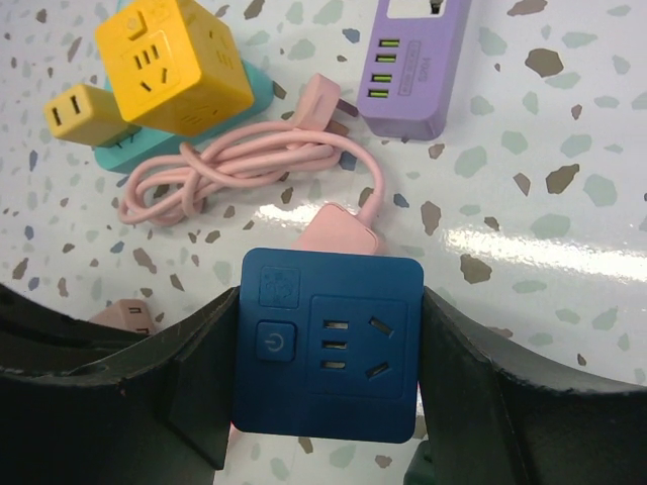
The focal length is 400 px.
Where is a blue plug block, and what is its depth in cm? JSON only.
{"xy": [327, 358], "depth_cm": 12.3}
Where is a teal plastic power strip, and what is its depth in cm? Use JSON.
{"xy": [119, 159], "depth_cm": 30.5}
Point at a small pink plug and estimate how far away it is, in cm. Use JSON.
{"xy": [128, 315], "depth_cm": 29.5}
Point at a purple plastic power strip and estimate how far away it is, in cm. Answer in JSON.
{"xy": [417, 39], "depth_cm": 22.7}
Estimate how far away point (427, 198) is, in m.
0.246
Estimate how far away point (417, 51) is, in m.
0.227
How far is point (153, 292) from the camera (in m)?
0.316
